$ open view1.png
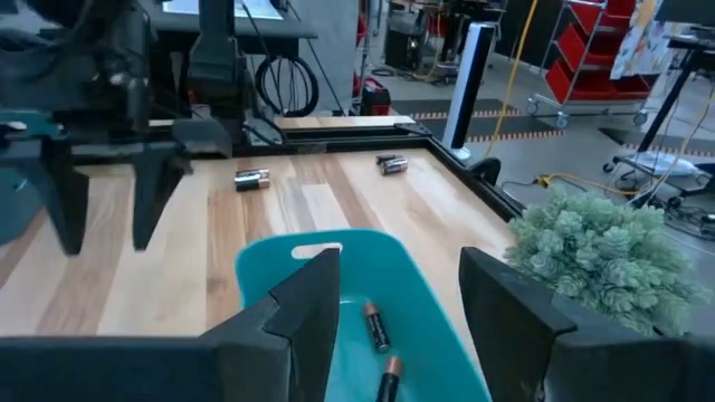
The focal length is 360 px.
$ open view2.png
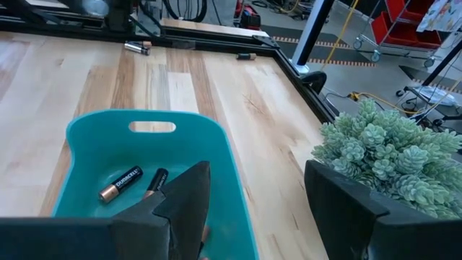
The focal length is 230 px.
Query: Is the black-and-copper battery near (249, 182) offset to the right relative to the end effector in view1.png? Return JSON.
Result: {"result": false}
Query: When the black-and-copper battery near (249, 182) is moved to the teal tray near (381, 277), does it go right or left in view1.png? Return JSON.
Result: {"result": "right"}
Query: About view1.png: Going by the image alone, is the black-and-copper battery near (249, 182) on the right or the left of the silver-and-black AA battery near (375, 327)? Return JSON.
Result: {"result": "left"}
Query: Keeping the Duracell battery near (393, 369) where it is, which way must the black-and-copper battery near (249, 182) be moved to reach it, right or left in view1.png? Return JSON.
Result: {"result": "right"}
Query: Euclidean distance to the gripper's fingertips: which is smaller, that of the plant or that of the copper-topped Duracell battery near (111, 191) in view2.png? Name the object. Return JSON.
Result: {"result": "plant"}
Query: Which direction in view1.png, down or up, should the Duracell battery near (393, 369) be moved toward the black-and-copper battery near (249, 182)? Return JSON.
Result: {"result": "up"}
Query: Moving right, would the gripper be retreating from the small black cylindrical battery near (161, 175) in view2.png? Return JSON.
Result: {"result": true}
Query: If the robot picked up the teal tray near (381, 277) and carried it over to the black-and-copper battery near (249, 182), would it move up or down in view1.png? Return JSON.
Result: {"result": "up"}
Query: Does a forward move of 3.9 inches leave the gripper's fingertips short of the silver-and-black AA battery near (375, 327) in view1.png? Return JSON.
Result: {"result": true}
